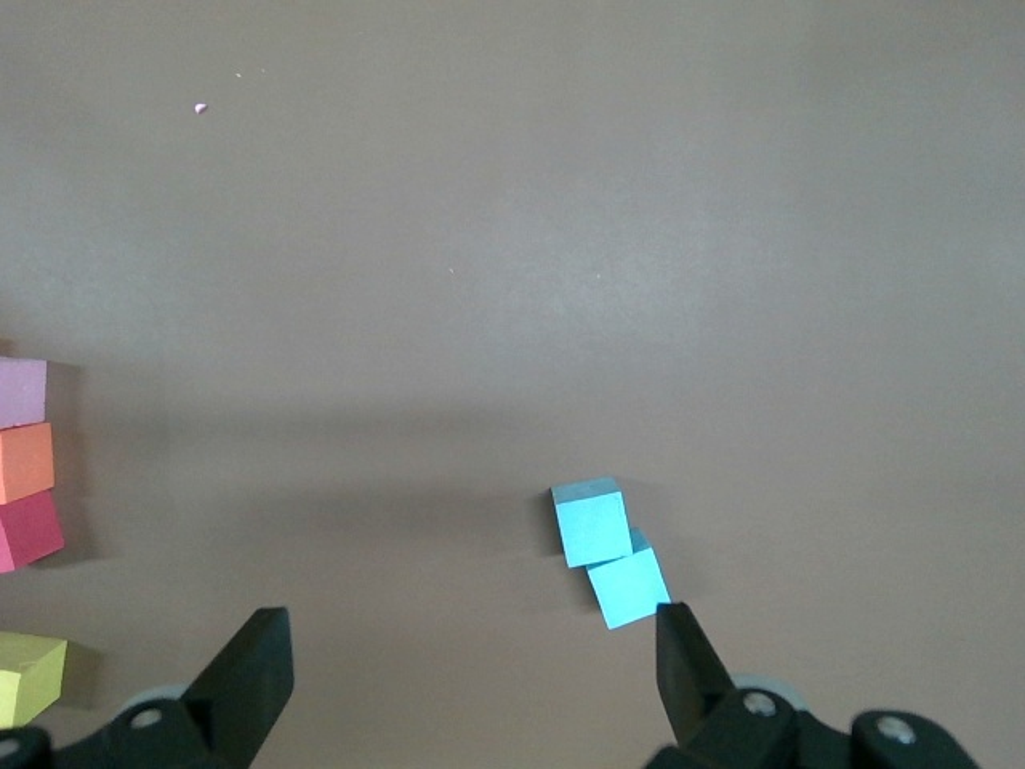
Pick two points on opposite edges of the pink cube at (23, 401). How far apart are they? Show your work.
Physical size ≈ 6.2 cm
Edge pixels: (23, 359), (23, 425)
Size in pixels = 425 - 359 = 66 px
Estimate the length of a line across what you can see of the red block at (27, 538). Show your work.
Physical size ≈ 5.7 cm
Edge pixels: (15, 502), (34, 559)
Size in pixels = √((34 - 15)² + (559 - 502)²) = 60 px
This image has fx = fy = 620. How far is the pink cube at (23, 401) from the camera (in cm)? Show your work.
Depth = focal length × physical size / size in pixels = 620 × 6.2 / 66 = 58.2 cm
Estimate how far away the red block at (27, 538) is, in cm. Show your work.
Depth = focal length × physical size / size in pixels = 620 × 5.7 / 60 = 58.9 cm
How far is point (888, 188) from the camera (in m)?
0.574
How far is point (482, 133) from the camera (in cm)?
56.7
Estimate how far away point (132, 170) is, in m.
0.566
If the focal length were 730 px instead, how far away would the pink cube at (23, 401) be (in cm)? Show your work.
Depth = focal length × physical size / size in pixels = 730 × 6.2 / 66 = 68.6 cm
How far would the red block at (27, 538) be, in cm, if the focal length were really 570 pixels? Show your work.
Depth = focal length × physical size / size in pixels = 570 × 5.7 / 60 = 54.1 cm
